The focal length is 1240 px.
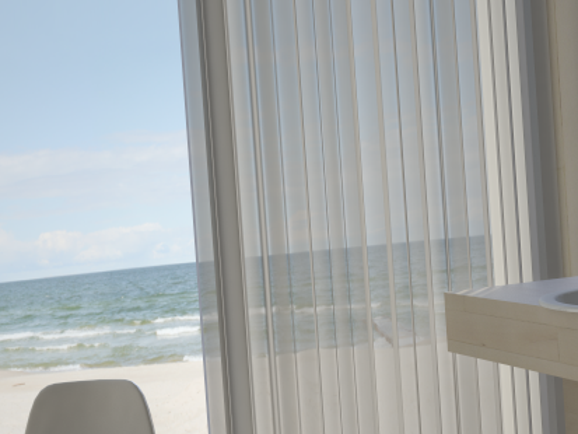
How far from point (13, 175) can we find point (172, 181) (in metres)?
1.69

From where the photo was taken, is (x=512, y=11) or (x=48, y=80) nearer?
(x=512, y=11)

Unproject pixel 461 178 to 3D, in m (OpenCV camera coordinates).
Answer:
(0.52, -0.12, 3.73)

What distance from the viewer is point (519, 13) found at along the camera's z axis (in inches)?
150

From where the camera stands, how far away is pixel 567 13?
3850 mm

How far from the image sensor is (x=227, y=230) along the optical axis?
11.5 feet

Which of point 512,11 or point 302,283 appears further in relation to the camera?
point 512,11

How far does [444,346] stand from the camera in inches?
147

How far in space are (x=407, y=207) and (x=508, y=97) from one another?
47 cm

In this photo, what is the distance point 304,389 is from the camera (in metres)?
3.59

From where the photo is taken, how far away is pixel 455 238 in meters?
3.78

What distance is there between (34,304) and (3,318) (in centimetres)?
35

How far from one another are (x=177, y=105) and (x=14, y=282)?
2571 millimetres

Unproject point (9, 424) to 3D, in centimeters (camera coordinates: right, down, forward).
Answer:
(-298, 221, 1344)

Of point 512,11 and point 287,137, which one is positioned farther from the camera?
point 512,11

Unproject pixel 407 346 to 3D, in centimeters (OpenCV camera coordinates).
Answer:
(36, 39, 369)

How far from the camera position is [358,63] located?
3.65m

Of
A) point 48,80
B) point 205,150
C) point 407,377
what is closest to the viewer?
point 205,150

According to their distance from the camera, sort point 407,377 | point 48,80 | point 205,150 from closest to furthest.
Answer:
point 205,150 → point 407,377 → point 48,80

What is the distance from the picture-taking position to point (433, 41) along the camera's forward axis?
146 inches

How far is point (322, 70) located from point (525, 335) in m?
0.97

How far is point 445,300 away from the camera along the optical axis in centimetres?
364

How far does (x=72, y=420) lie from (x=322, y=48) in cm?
127
